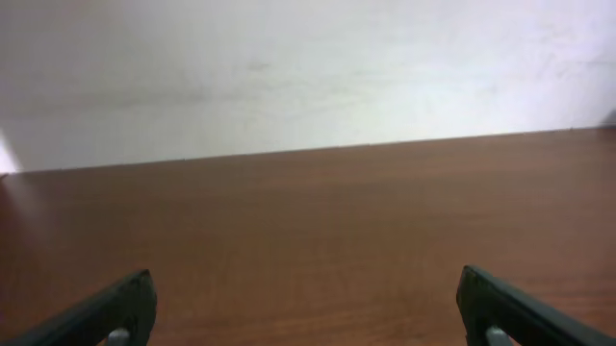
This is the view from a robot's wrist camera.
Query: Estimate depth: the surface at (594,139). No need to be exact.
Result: 60 cm
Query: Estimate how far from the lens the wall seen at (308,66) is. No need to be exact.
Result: 56 cm
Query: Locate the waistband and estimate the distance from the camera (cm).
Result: I'd need a view that shows the waistband, and this one doesn't.
